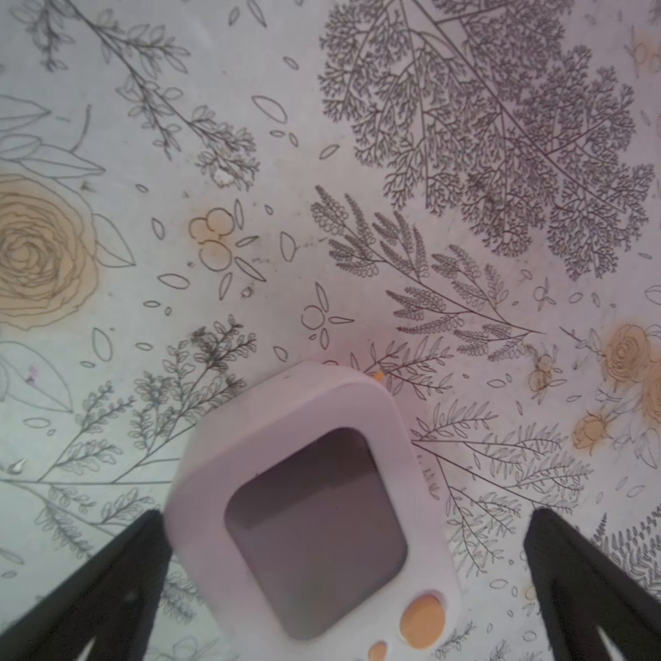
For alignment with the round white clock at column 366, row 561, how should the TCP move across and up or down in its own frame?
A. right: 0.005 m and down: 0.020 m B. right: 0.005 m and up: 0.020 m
A. right: 0.005 m and down: 0.020 m
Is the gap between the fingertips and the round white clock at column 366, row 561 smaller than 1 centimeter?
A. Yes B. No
B. No
